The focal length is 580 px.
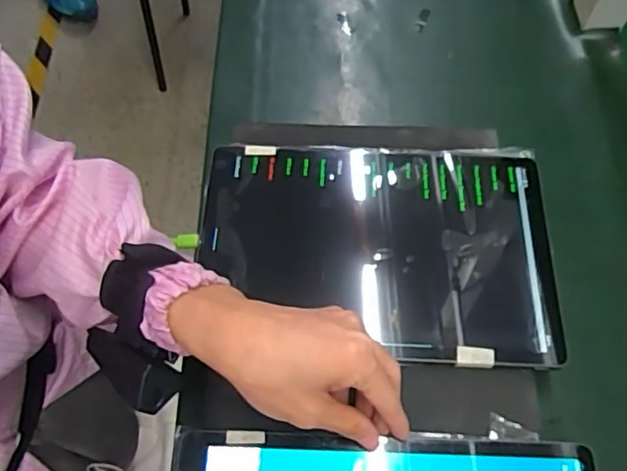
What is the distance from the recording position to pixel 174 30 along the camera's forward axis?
1.492m

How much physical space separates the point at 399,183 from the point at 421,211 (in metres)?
0.030

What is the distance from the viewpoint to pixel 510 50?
1.845 feet

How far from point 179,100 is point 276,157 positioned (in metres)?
1.068

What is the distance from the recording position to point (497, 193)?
1.440 ft

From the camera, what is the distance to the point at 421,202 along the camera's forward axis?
0.437m

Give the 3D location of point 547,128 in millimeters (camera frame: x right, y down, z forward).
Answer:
(212, -97, 524)

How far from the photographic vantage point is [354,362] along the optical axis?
312mm

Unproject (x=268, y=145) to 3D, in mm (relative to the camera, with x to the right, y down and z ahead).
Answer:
(-36, -72, 461)

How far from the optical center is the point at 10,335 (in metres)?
0.365

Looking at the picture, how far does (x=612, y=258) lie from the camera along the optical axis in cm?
46.6

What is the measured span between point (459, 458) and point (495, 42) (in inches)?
15.66

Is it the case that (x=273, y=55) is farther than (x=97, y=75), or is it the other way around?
(x=97, y=75)

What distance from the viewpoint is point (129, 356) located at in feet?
1.163

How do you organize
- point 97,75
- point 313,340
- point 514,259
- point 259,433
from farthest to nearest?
point 97,75
point 514,259
point 259,433
point 313,340

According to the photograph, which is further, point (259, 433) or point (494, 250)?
point (494, 250)

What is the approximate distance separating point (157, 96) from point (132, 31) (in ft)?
0.658

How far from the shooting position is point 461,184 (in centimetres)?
44.6

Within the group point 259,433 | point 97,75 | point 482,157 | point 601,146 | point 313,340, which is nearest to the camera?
point 313,340

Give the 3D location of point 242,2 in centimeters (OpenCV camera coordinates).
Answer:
(-7.3, -23.9, 59.4)

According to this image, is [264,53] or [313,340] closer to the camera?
[313,340]

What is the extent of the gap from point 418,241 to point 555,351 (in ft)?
0.384

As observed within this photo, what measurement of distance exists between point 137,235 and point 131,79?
4.033 feet
